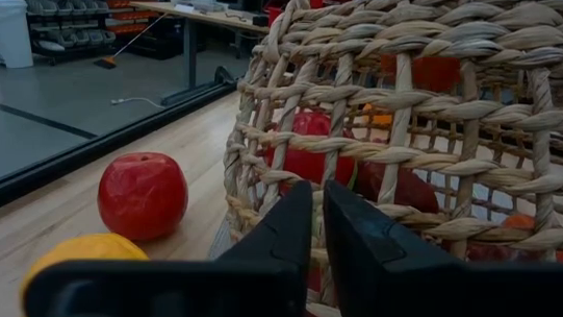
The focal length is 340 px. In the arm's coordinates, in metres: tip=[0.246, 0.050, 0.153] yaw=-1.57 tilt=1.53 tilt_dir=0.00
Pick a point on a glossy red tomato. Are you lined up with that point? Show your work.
Glossy red tomato: at (142, 194)
Spot straight below the gripper: below the picture
Gap right in the picture ≈ -0.128 m
Gap up in the picture ≈ 0.161 m
Picture right, in the arm's axes = (cos(yaw), sin(yaw)) = (cos(-1.57), sin(-1.57)) = (0.001, -1.000)
Picture up, in the arm's axes = (-sin(yaw), cos(yaw)) = (1.000, 0.001)
Move = gap right * picture right + gap up * picture up = -0.128 * (0.001, -1.000) + 0.161 * (1.000, 0.001) = (0.161, 0.128) m
Target = tip + move = (0.246, 0.050) + (0.161, 0.128) = (0.407, 0.178) m
Length of the move = sqrt(0.161^2 + 0.128^2) = 0.206 m
Lined up (within 0.02 m)? 0.206 >= 0.02, so no
